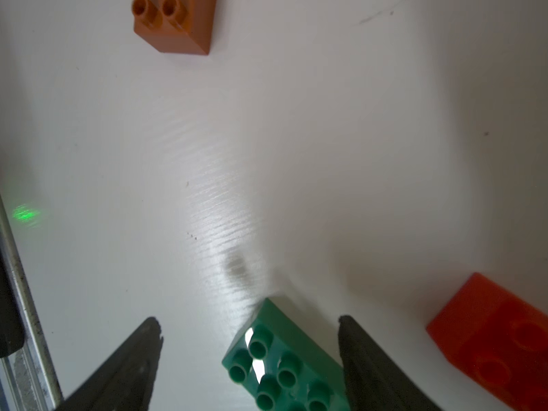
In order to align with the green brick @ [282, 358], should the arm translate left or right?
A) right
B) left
A)
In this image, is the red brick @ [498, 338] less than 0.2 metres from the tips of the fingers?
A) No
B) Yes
B)
